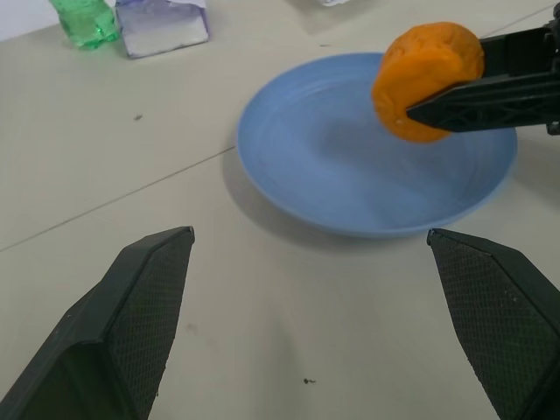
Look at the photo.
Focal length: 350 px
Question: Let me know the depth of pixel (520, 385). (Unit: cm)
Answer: 6.4 cm

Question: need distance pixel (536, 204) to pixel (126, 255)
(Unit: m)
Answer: 0.230 m

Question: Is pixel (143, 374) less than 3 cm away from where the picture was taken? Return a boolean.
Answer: False

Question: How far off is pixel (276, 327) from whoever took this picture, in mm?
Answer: 179 mm

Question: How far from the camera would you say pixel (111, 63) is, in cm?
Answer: 40.3 cm

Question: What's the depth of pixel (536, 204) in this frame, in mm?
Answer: 206 mm

